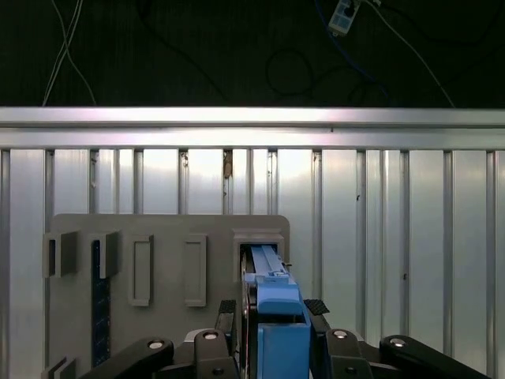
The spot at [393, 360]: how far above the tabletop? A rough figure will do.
18cm
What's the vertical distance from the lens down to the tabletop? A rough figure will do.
28cm
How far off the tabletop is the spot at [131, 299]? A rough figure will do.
2cm
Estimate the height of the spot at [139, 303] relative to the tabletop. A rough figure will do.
2cm
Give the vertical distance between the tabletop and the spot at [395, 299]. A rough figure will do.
0cm
